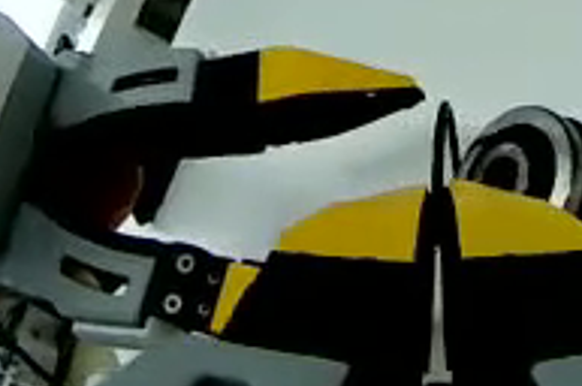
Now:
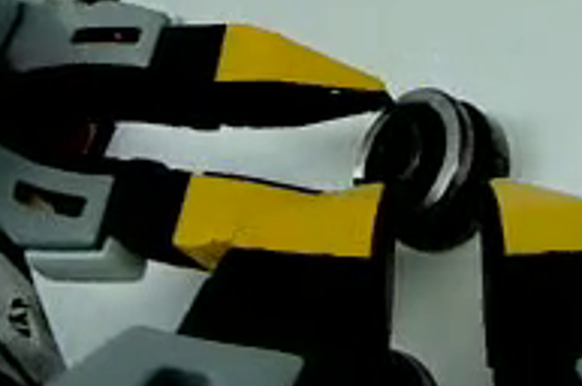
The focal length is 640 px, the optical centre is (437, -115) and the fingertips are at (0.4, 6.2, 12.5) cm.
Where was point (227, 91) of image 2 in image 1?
[269, 112]
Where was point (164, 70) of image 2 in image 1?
[206, 101]
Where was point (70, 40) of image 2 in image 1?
[111, 90]
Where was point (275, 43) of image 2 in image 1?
[310, 59]
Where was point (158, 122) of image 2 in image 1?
[205, 155]
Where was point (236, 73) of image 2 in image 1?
[276, 92]
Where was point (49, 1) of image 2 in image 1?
[85, 61]
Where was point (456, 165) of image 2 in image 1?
[568, 187]
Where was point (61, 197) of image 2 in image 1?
[106, 274]
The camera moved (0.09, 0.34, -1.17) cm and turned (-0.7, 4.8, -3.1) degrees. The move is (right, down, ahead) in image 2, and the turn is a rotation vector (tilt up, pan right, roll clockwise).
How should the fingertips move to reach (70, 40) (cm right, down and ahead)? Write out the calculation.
In image 1: (111, 90)
Lens distortion: too large to triangulate
Estimated depth: about 17.1 cm
Right of the camera: about -11.4 cm
Down from the camera: about 4.8 cm
Offset = (right, down, depth) - fingertips = (-11.4, 4.8, 17.1) - (0.4, 6.2, 12.5) = (-11.8, -1.4, 4.6) cm
Between the fingers? no
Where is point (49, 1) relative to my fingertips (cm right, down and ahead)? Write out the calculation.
In image 1: (85, 61)
Lens distortion: too large to triangulate
Estimated depth: about 18.3 cm
Right of the camera: about -12.9 cm
Down from the camera: about 3.9 cm
Offset = (right, down, depth) - fingertips = (-12.9, 3.9, 18.3) - (0.4, 6.2, 12.5) = (-13.3, -2.3, 5.8) cm
Between the fingers? no
